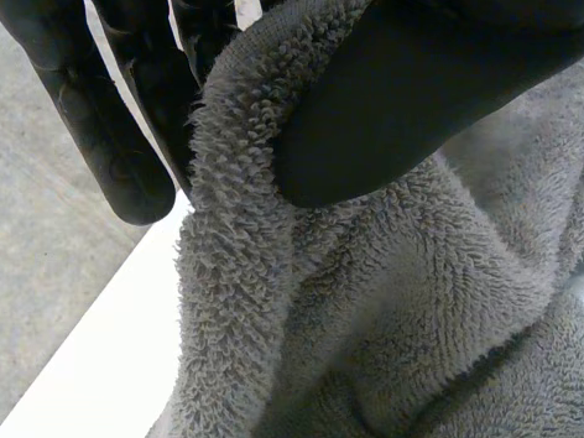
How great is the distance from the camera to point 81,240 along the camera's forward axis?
623 mm

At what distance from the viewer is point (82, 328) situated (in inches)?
23.54

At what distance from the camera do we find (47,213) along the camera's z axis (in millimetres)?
598

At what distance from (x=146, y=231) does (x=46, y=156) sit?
0.16 m

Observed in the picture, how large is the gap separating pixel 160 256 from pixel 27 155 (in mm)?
206

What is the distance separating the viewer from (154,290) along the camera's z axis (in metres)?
0.56

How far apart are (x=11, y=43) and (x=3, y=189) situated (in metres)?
0.18

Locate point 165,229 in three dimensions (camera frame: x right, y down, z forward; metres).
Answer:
(-0.172, 0.014, 0.652)

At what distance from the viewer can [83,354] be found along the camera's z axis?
0.55 meters

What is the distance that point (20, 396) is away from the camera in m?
0.57

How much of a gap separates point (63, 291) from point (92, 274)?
1.61 inches

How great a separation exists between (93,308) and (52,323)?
0.05 meters

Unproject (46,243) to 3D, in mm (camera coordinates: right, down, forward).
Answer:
(-308, 30, 595)

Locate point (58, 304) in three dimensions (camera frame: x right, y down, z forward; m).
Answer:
(-0.295, 0.109, 0.602)

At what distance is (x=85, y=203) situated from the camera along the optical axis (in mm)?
628

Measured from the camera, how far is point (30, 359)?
1.894ft

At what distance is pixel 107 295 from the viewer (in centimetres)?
62.0
